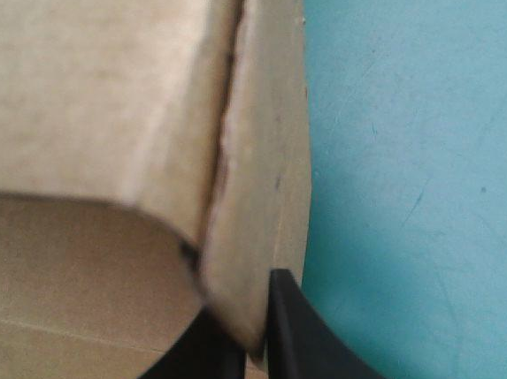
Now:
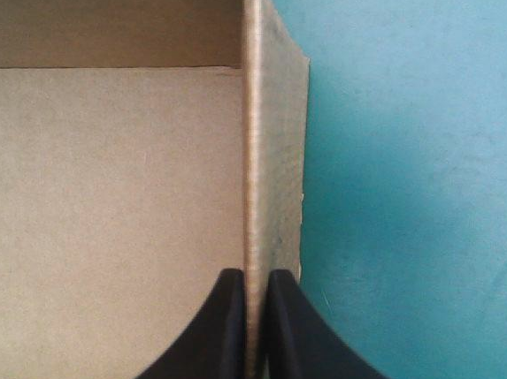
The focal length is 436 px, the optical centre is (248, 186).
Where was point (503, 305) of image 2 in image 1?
[503, 137]
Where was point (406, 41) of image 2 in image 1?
out of view
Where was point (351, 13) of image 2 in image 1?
out of view
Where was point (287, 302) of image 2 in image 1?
on the gripper
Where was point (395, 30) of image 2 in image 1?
out of view
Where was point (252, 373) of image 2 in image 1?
on the gripper
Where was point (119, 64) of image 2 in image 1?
out of view
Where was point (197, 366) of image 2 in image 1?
on the gripper
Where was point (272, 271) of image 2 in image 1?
on the gripper
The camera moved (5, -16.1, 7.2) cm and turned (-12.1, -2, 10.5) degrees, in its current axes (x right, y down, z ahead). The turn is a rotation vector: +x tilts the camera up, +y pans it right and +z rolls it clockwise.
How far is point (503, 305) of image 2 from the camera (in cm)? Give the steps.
Same point in image 1: (503, 137)
Lens distortion: small
Without the rotation = (503, 137) rotated by (12.1, 2, -10.5) degrees = (517, -14)
Parallax in y = -14 - 305 = -319 px
Pixels from centre = -14 - 186 = -200 px
Depth = (focal length * move down - pixels from centre * move ahead) / parallax = (436 * (-16.1) - (-200) * 7.2) / (-319) = (-7019.6 - (-1440)) / (-319) = -5579.6 / (-319) = 17.5 cm
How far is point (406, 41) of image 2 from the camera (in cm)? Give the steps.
Same point in image 1: out of view, so can't triangulate
Estimated depth ≈ 17.4 cm
